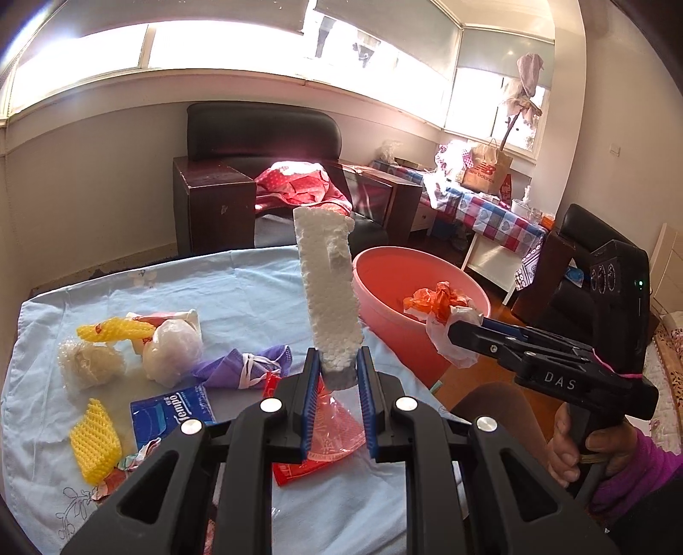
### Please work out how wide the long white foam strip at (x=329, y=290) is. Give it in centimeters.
roughly 2.5 centimeters

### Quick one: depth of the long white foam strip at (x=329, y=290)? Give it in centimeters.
roughly 13.0 centimeters

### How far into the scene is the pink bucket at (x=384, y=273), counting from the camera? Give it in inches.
roughly 18.6 inches

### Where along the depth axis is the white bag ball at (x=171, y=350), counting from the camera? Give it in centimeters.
roughly 19.0 centimeters

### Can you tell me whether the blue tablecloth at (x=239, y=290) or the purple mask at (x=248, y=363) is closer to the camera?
the purple mask

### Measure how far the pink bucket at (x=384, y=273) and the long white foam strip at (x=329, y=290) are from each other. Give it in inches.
roughly 13.9 inches

